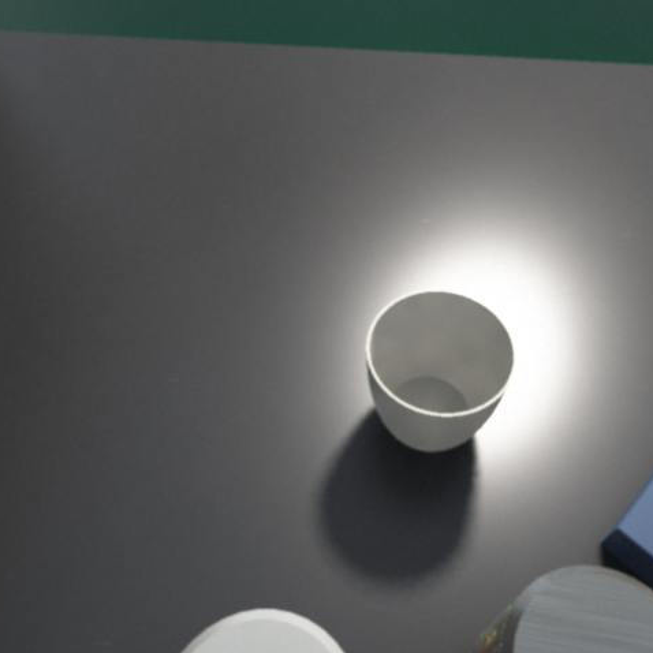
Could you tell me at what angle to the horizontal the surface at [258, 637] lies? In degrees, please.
0
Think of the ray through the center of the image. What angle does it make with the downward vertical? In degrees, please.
34
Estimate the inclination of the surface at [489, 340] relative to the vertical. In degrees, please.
4
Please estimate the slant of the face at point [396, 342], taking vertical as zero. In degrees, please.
9
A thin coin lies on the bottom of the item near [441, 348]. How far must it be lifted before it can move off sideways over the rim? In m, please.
0.07
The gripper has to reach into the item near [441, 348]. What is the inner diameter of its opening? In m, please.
0.08
